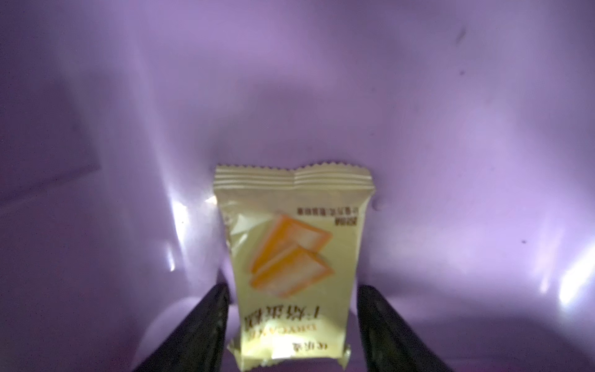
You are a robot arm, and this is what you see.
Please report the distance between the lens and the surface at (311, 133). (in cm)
approx. 7 cm
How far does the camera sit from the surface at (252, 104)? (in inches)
approx. 3 in
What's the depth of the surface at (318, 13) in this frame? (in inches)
approx. 2 in
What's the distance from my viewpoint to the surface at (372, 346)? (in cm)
approx. 9 cm
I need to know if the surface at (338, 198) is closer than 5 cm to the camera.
no
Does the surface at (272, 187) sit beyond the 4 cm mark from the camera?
yes
